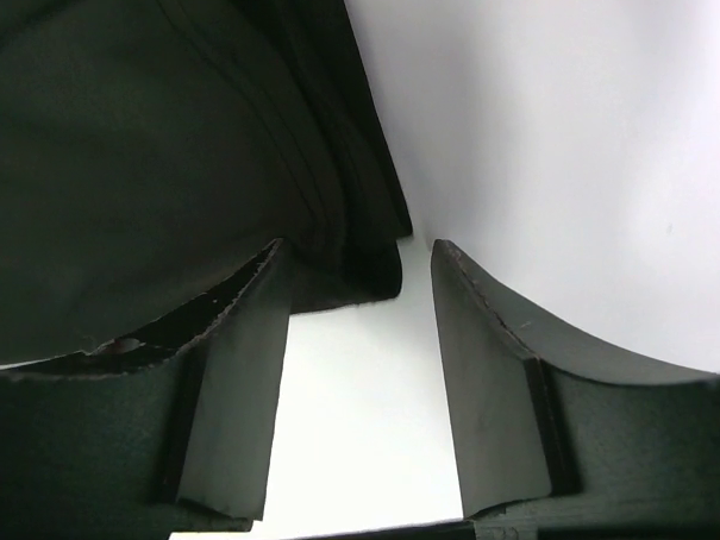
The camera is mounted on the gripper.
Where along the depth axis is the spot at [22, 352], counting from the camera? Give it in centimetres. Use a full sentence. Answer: Seen from the camera, the spot at [22, 352] lies at a depth of 19.6 centimetres.
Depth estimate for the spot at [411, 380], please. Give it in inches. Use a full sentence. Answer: The range from the camera to the spot at [411, 380] is 7.3 inches.
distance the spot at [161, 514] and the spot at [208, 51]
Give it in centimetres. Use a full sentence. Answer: The real-world distance between the spot at [161, 514] and the spot at [208, 51] is approximately 13.3 centimetres.
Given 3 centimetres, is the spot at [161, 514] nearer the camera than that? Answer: no
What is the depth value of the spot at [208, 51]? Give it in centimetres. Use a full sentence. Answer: The estimated depth of the spot at [208, 51] from the camera is 14.5 centimetres.
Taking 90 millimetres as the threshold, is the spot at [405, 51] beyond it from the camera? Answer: yes
